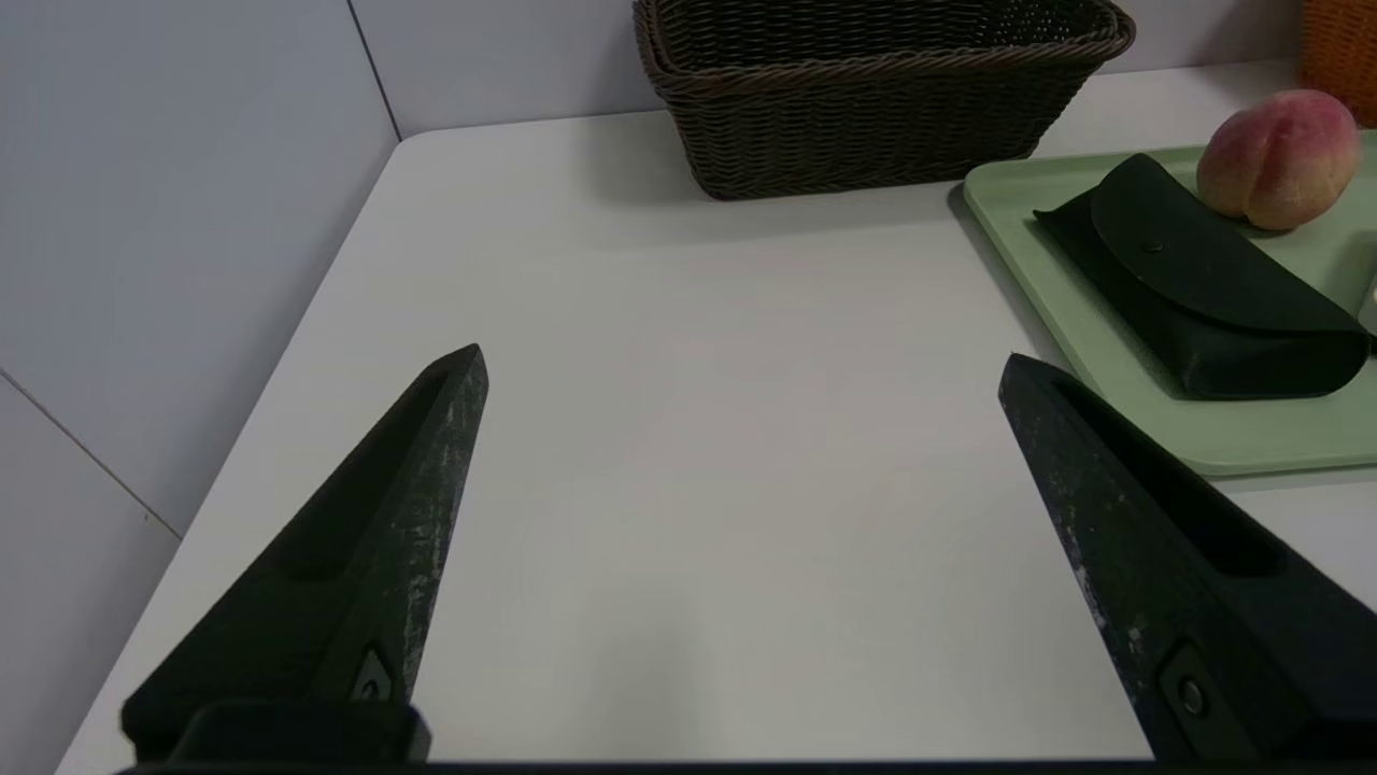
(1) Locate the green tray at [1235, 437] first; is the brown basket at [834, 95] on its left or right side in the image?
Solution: Left.
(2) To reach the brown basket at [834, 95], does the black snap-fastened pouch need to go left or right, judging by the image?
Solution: Left.
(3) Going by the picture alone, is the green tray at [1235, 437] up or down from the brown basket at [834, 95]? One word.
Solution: Down.
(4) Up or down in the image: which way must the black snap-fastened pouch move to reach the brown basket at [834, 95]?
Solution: Up.
